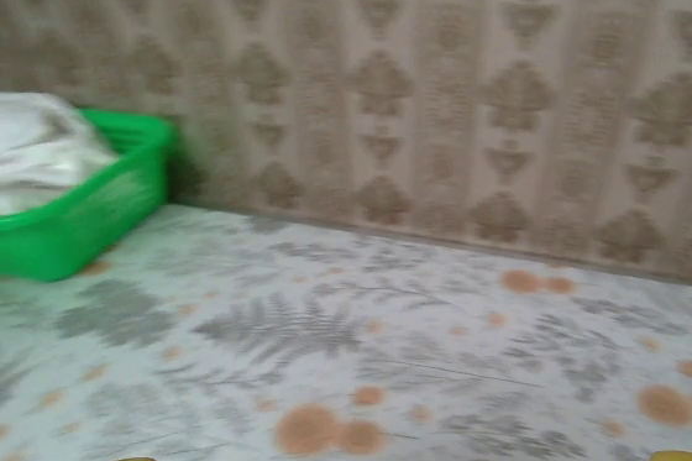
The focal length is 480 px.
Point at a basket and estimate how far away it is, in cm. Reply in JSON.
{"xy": [51, 241], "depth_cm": 46.2}
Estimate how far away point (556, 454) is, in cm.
34.8
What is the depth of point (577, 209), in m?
0.52
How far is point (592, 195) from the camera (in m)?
0.51
